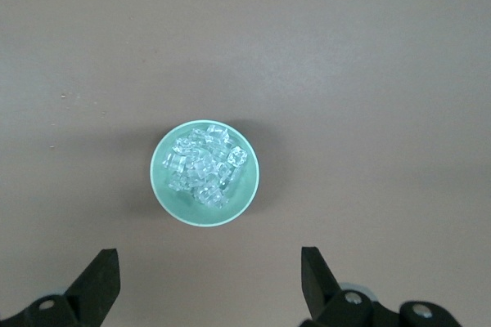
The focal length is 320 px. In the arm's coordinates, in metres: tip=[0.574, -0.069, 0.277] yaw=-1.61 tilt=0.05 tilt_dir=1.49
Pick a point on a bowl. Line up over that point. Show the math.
Bowl: at (181, 205)
Where the gripper would land: (231, 163)
Offset right in the image: about -0.068 m
Offset up in the image: about -0.058 m
Image right, in the arm's axes = (cos(yaw), sin(yaw)) = (cos(-1.61), sin(-1.61)) = (-0.039, -0.999)
Image up, in the arm's axes = (-sin(yaw), cos(yaw)) = (0.999, -0.039)
Move = offset right * image right + offset up * image up = -0.068 * (-0.039, -0.999) + (-0.058) * (0.999, -0.039) = (-0.055, 0.070) m
New position = tip + move = (0.574, -0.069) + (-0.055, 0.070) = (0.519, 0.001) m
Length of the move = sqrt((-0.055)^2 + 0.070^2) = 0.089 m
Lined up before moving (within 0.02 m)? 0.089 >= 0.02, so no
